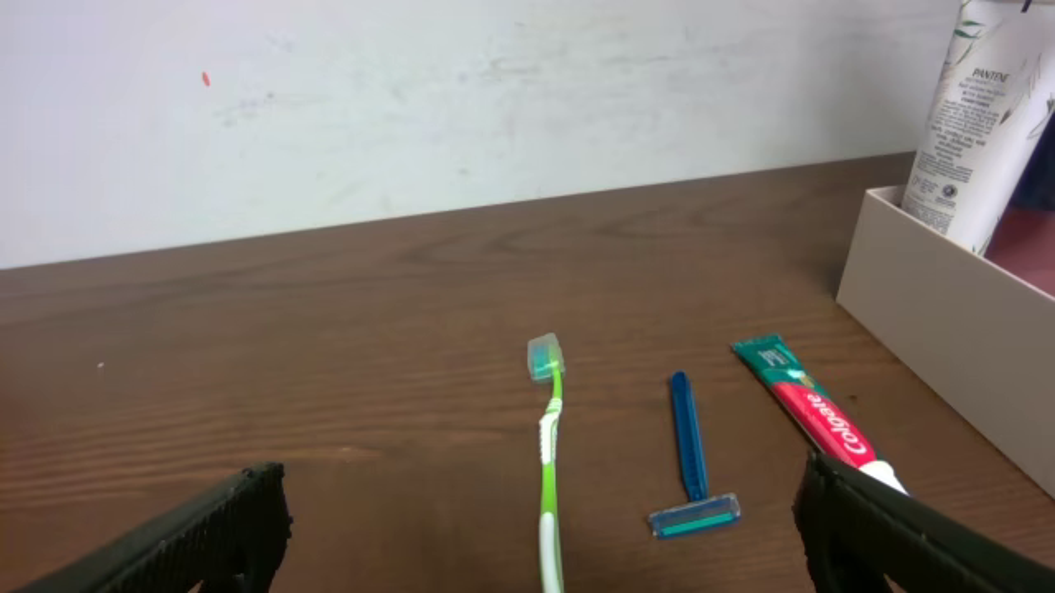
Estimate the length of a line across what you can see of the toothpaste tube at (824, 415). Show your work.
Real size ≈ 2.2 cm
Opposite edges: (805, 431), (835, 406)
Size in pixels = √((835 − 805)² + (431 − 406)²) = 39 px
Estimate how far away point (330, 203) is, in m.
0.592
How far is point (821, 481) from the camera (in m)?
0.082
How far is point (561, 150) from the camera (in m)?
0.597
